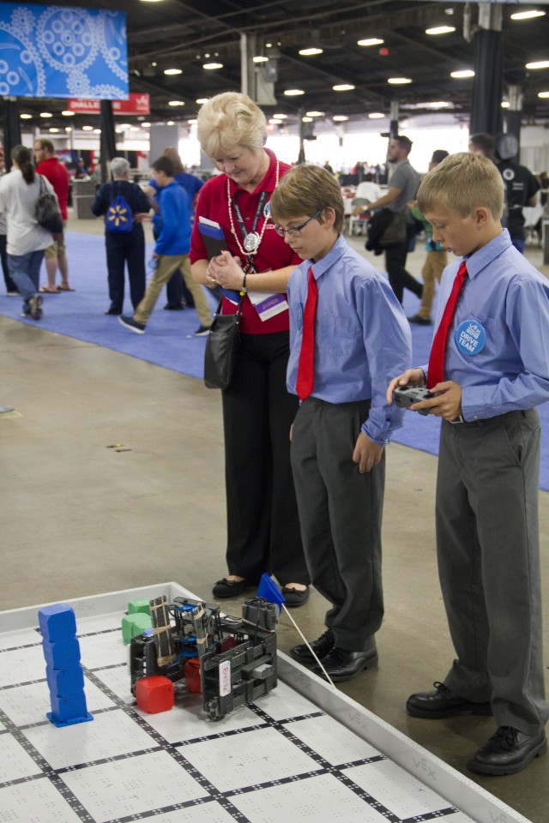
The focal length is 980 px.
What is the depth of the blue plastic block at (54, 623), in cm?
238.5
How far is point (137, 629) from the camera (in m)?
2.855
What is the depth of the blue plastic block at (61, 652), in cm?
239.3
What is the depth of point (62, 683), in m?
2.396
